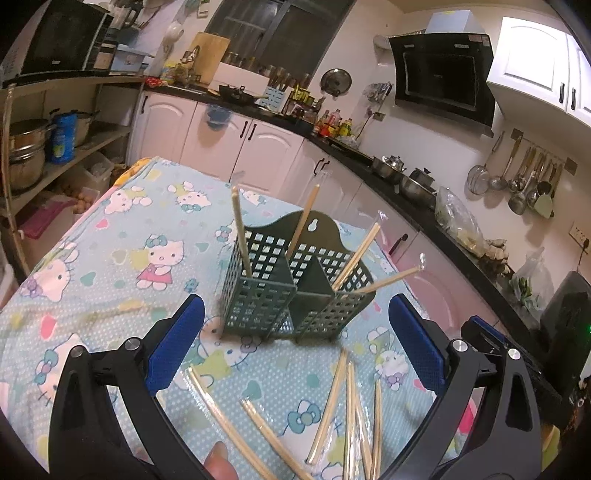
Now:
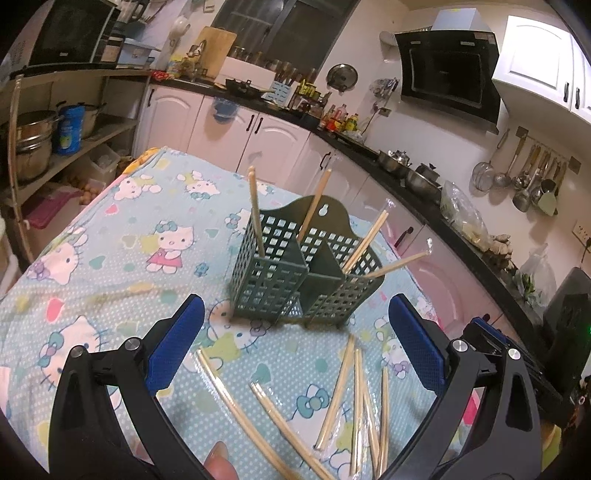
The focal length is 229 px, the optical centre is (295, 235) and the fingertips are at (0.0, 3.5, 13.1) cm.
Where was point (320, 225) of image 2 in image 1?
[309, 240]
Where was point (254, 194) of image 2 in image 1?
[238, 214]
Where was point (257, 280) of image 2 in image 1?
[245, 298]
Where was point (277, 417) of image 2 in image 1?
[269, 433]
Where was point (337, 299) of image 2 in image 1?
[328, 315]
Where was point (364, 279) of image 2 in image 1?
[355, 295]
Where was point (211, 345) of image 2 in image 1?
[202, 362]
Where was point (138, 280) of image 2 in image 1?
[129, 297]
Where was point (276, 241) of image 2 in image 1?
[265, 258]
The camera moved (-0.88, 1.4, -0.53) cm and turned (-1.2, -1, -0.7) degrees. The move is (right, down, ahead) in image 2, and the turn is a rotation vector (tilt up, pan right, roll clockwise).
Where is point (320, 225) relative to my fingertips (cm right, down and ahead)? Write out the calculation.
Same point in image 1: (309, 240)
Lens distortion: too large to triangulate
Estimated depth ≈ 29.5 cm
Right of the camera = (x − centre x) × depth ÷ focal length = (320 − 295) × 29.5 ÷ 229 = 3.2 cm
Down from the camera = (y − centre y) × depth ÷ focal length = (225 − 235) × 29.5 ÷ 229 = -1.3 cm
Offset = (right, down, depth) − fingertips = (3.2, -1.3, 29.5) − (0.0, 3.5, 13.1) = (3.2, -4.8, 16.4) cm
Would closing now pinch that exact spot? no
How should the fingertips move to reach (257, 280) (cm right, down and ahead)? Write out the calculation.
Same point in image 1: (245, 298)
Lens distortion: too large to triangulate
Estimated depth ≈ 23.2 cm
Right of the camera = (x − centre x) × depth ÷ focal length = (257 − 295) × 23.2 ÷ 229 = -3.8 cm
Down from the camera = (y − centre y) × depth ÷ focal length = (280 − 235) × 23.2 ÷ 229 = 4.6 cm
Offset = (right, down, depth) − fingertips = (-3.8, 4.6, 23.2) − (0.0, 3.5, 13.1) = (-3.8, 1.1, 10.1) cm
Would closing now pinch that exact spot? no
